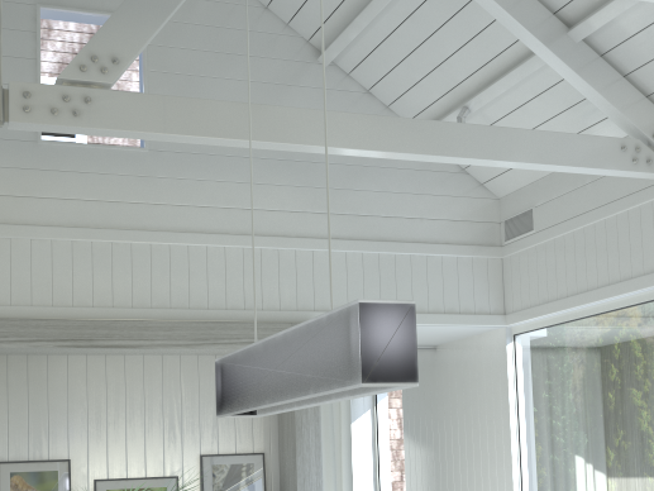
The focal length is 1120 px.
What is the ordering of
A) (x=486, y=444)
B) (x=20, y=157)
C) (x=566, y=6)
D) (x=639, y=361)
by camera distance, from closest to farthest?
(x=566, y=6) → (x=639, y=361) → (x=20, y=157) → (x=486, y=444)

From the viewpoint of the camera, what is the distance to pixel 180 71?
27.8ft

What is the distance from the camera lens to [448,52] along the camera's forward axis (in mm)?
7905

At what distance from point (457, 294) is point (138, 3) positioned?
387 centimetres

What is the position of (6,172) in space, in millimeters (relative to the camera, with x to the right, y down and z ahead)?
(-2186, -485, 7892)

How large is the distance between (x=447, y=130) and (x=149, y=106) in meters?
1.70

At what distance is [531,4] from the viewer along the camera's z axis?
270 inches

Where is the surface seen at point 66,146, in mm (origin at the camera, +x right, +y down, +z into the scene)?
(-1819, -683, 8066)

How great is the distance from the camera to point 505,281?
355 inches

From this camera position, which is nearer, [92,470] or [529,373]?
[92,470]

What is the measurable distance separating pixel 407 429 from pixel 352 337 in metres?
7.31

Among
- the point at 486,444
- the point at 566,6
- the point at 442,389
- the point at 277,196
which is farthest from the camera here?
the point at 442,389

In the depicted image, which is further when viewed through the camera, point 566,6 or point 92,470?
point 92,470

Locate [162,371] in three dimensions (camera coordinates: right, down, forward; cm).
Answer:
(-122, 94, 832)

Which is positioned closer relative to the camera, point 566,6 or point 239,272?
point 566,6

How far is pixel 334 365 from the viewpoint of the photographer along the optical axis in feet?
12.4

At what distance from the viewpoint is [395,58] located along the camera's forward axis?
27.4 feet

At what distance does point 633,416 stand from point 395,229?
245 centimetres

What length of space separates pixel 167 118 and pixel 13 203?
237 centimetres

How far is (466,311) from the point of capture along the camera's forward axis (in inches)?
349

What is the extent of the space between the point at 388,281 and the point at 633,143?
8.07 feet

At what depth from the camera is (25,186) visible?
7913 millimetres

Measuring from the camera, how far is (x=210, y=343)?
804cm
